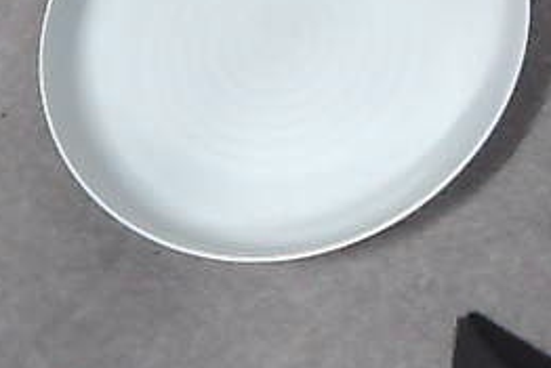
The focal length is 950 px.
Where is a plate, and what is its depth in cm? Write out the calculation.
Location: (287, 22)
Edge pixels: (43, 36), (526, 36)
Apparent size = 526 - 43 = 483 px
Real size: about 18.3 cm
Distance = focal length * real size / apparent size = 950 * 18.3 / 483 = 36.0 cm
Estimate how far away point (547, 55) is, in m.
0.33
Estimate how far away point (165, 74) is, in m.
0.38
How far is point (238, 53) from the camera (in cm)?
36.8
